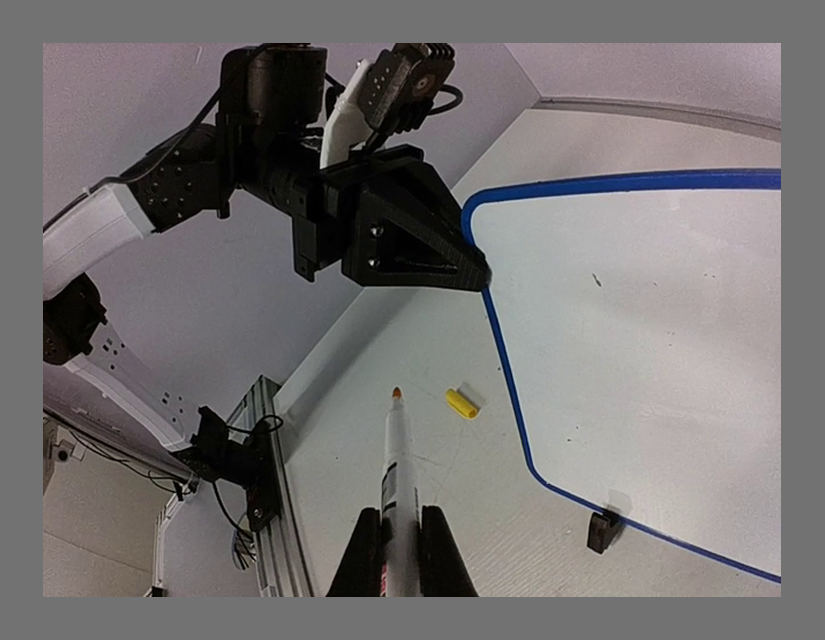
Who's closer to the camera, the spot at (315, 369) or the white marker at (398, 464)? The white marker at (398, 464) is nearer the lens.
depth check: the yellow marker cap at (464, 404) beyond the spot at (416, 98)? Yes
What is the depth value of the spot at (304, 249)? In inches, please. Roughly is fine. Approximately 8 in.
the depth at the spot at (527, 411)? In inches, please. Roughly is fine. That's 9 in.
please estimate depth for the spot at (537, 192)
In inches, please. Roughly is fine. The spot at (537, 192) sits about 6 in away.
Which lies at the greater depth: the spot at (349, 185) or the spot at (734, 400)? Farther: the spot at (349, 185)
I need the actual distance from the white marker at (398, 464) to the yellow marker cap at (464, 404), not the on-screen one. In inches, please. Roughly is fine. 11 in or so.
